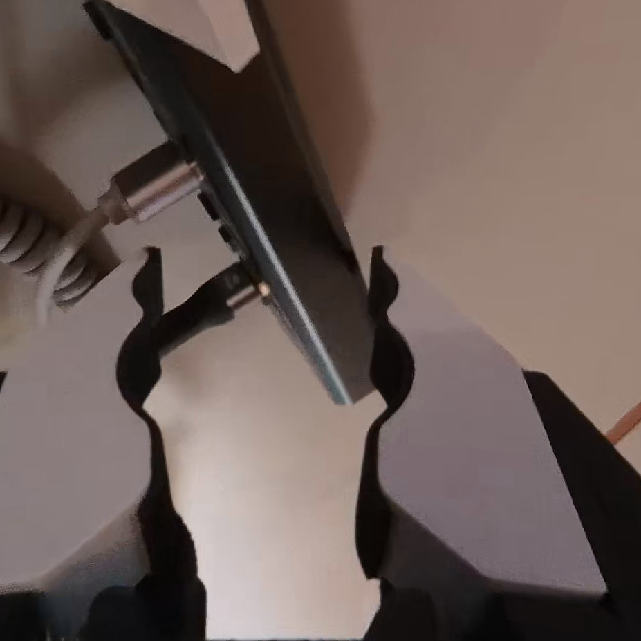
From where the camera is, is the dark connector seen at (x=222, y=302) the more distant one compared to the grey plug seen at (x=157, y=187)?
Yes
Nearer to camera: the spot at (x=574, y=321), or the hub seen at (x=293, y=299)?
hub seen at (x=293, y=299)
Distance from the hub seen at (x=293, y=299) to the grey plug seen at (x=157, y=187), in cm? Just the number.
4.0
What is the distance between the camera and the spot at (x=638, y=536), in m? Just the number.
0.072
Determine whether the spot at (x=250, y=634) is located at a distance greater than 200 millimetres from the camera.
Yes
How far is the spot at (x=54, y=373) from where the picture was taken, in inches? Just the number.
3.5
